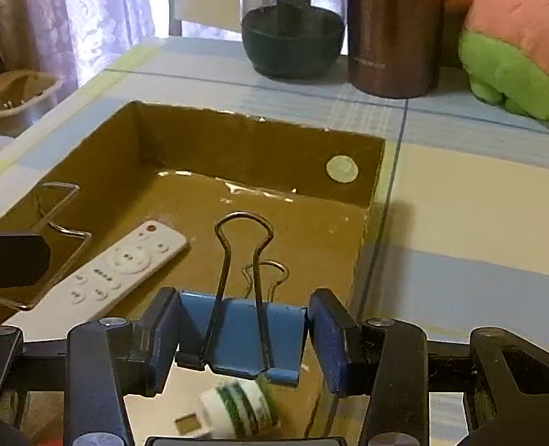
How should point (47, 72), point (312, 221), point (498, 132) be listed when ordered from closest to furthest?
point (312, 221) → point (498, 132) → point (47, 72)

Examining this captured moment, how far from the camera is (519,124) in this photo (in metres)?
0.483

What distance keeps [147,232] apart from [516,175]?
31.8 centimetres

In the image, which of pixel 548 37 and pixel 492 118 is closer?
pixel 548 37

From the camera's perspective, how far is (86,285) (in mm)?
305

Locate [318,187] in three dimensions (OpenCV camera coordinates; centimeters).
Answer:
(3.5, -2.7, 39.4)

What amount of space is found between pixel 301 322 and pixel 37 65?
2.076 meters

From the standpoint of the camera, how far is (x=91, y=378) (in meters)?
0.075

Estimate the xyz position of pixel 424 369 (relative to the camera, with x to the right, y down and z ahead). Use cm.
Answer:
(2.6, 2.5, 8.1)

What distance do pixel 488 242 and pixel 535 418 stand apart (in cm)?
31.7

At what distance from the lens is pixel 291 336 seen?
0.129 m

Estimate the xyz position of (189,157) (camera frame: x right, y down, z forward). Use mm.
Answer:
(-71, -54, 416)

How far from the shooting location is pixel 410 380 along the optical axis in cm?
7.7

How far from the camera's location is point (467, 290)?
1.053 feet

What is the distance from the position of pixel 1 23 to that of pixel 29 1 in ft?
0.781

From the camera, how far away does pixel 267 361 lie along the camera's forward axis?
0.415 ft

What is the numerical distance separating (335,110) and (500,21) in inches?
7.90

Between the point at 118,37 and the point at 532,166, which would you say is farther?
the point at 118,37

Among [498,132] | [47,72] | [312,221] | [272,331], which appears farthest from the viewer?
[47,72]

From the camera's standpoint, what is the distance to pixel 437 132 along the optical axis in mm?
478

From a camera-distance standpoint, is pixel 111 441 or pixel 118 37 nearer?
pixel 111 441

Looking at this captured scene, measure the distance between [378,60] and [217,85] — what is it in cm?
18.4

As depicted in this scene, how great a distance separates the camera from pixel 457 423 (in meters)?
0.230
